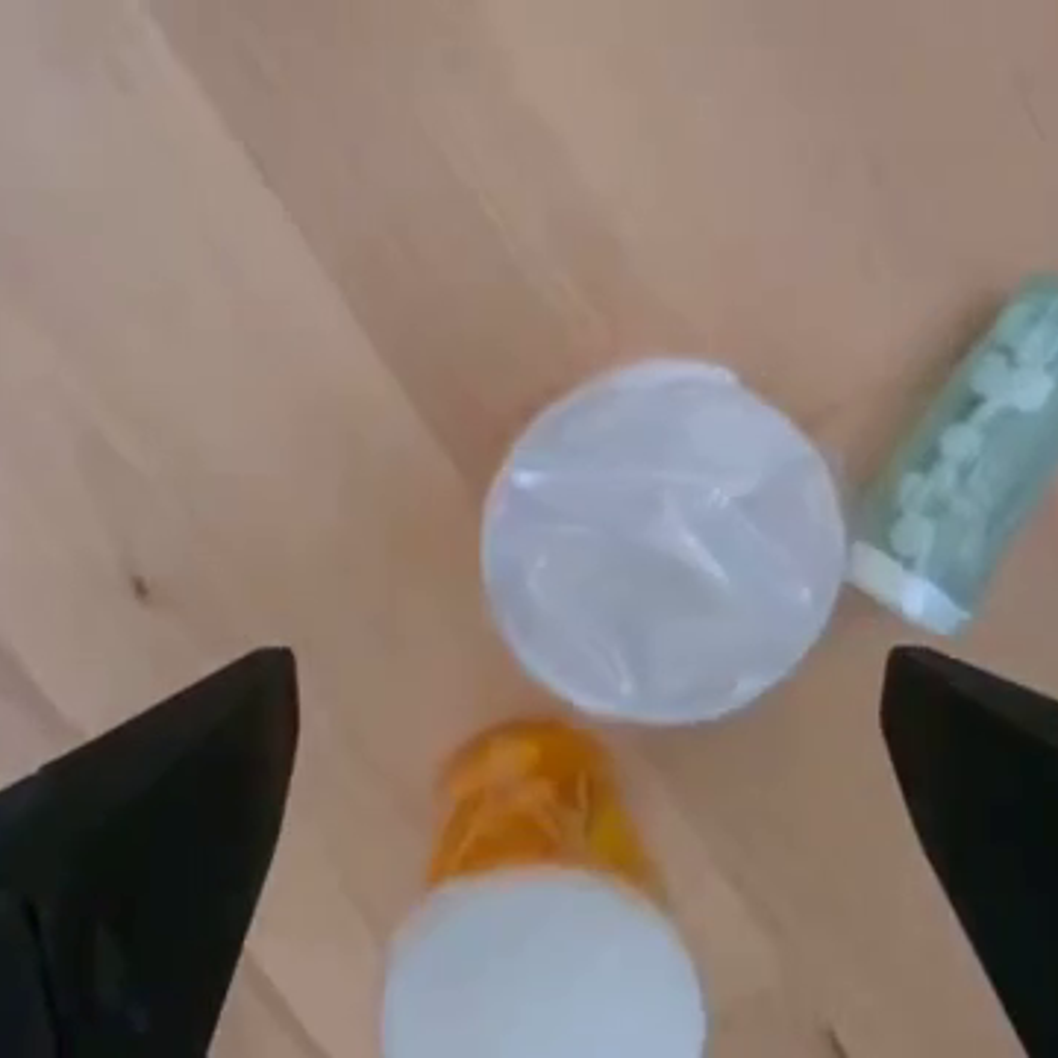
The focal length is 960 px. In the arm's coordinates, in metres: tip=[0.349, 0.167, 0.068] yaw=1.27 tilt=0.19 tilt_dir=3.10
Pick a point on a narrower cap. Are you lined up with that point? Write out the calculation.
Narrower cap: pixel (542, 900)
Where the gripper would land: (614, 658)
Offset right in the image ≈ -0.008 m
Offset up in the image ≈ -0.035 m
Image right, in the arm's axes = (cos(yaw), sin(yaw)) = (cos(1.27), sin(1.27)) = (0.296, 0.955)
Image up, in the arm's axes = (-sin(yaw), cos(yaw)) = (-0.955, 0.296)
Move = offset right · image right + offset up · image up = -0.008 · (0.296, 0.955) + (-0.035) · (-0.955, 0.296) = (0.031, -0.018) m
Target = tip + move = (0.349, 0.167) + (0.031, -0.018) = (0.380, 0.149) m
Distance to move = √(0.031² + (-0.018)²) = 0.036 m
Lined up (within 0.02 m)? 0.036 ≥ 0.02, so no
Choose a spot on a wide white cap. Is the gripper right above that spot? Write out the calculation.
Wide white cap: pixel (659, 577)
Where the gripper would land: (614, 658)
Offset right in the image ≈ 0.006 m
Offset up in the image ≈ 0.011 m
Image right, in the arm's axes = (cos(yaw), sin(yaw)) = (cos(1.27), sin(1.27)) = (0.296, 0.955)
Image up, in the arm's axes = (-sin(yaw), cos(yaw)) = (-0.955, 0.296)
Move = offset right · image right + offset up · image up = 0.006 · (0.296, 0.955) + 0.011 · (-0.955, 0.296) = (-0.009, 0.009) m
Target = tip + move = (0.349, 0.167) + (-0.009, 0.009) = (0.340, 0.176) m
Distance to move = √((-0.009)² + 0.009²) = 0.013 m
Lined up (within 0.02 m)? 0.013 < 0.02, so yes
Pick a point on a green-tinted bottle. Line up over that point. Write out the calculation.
Green-tinted bottle: pixel (983, 442)
Where the gripper would land: (614, 658)
Offset right in the image ≈ 0.067 m
Offset up in the image ≈ 0.024 m
Image right, in the arm's axes = (cos(yaw), sin(yaw)) = (cos(1.27), sin(1.27)) = (0.296, 0.955)
Image up, in the arm's axes = (-sin(yaw), cos(yaw)) = (-0.955, 0.296)
Move = offset right · image right + offset up · image up = 0.067 · (0.296, 0.955) + 0.024 · (-0.955, 0.296) = (-0.003, 0.071) m
Target = tip + move = (0.349, 0.167) + (-0.003, 0.071) = (0.346, 0.238) m
Distance to move = √((-0.003)² + 0.071²) = 0.071 m
Lined up already (within 0.02 m)? 0.071 ≥ 0.02, so no
